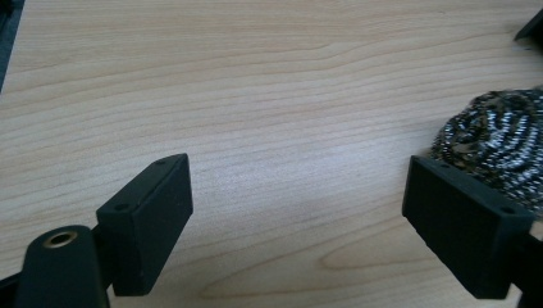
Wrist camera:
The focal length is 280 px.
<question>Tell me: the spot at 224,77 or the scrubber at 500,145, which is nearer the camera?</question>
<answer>scrubber at 500,145</answer>
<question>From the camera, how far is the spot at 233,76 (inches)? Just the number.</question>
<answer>6.5</answer>
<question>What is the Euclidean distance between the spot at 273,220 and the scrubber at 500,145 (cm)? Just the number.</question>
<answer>9.7</answer>
